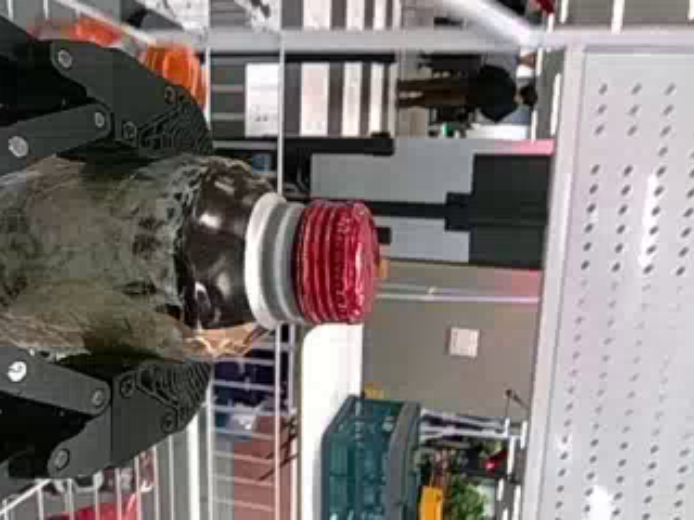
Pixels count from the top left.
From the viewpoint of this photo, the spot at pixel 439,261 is 211 cm away.
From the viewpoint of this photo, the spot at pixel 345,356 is 153 cm away.
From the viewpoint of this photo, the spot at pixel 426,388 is 215 cm away.
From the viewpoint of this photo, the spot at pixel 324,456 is 136 cm away.
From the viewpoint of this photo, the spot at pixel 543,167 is 132 cm away.
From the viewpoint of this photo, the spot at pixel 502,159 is 136 cm away.
